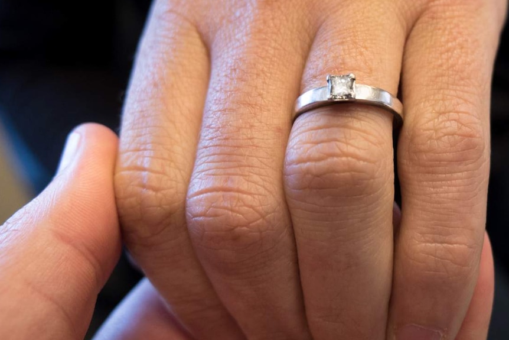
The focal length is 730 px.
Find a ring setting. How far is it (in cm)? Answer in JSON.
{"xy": [348, 96], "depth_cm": 13.7}
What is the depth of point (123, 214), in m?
0.155
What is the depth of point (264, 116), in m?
0.148
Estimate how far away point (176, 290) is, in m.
0.159
